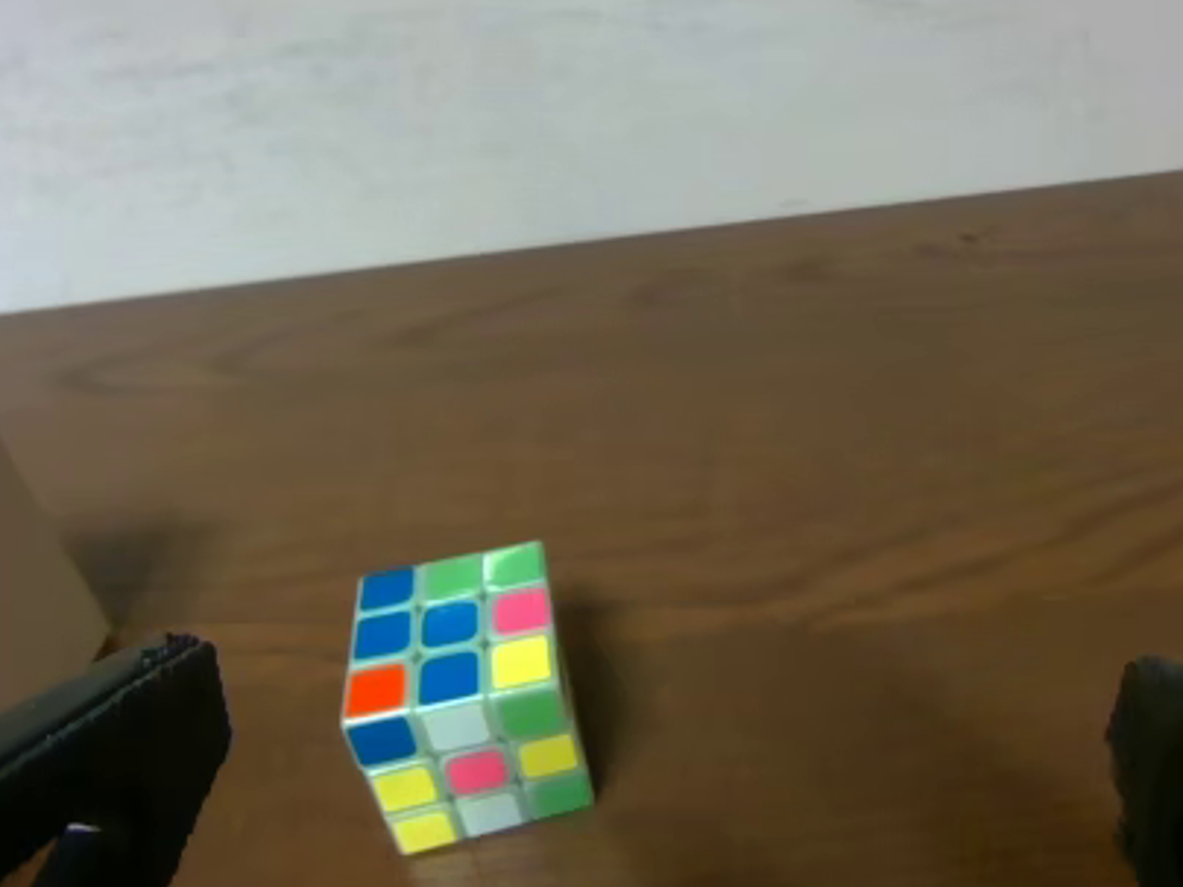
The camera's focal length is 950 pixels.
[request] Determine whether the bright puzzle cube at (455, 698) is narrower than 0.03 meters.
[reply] no
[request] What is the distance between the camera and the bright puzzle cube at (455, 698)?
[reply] approx. 240 millimeters
